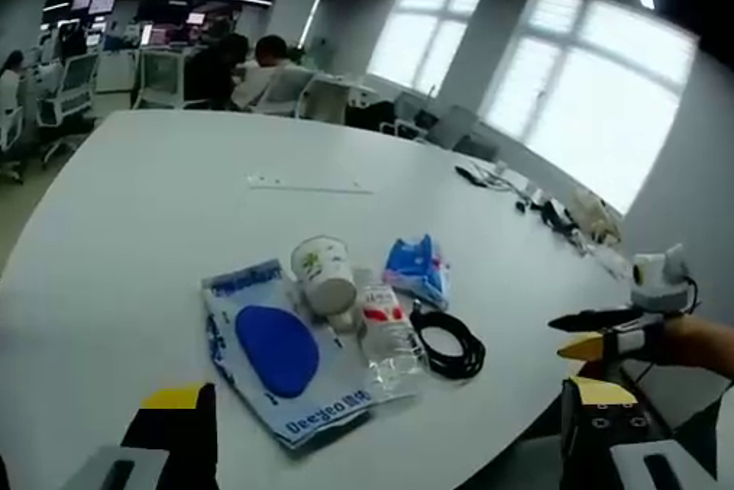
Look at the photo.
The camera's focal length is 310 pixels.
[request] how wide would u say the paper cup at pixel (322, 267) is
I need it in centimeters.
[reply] 5.8 centimeters
